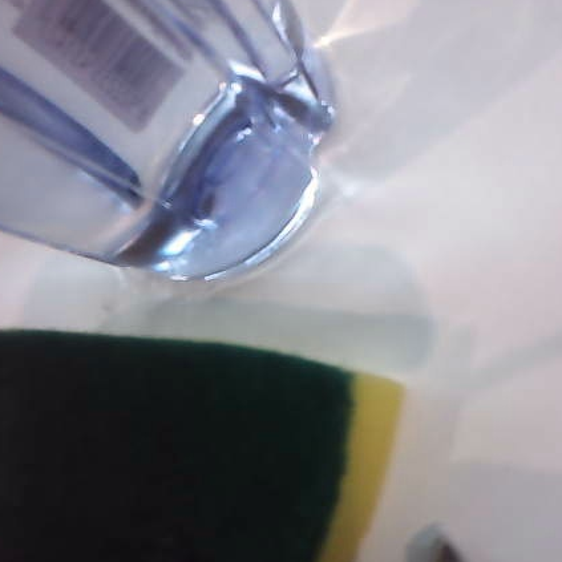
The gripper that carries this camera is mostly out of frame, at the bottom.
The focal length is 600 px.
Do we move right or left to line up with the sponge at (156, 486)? left
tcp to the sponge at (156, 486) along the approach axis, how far 0.9 centimetres
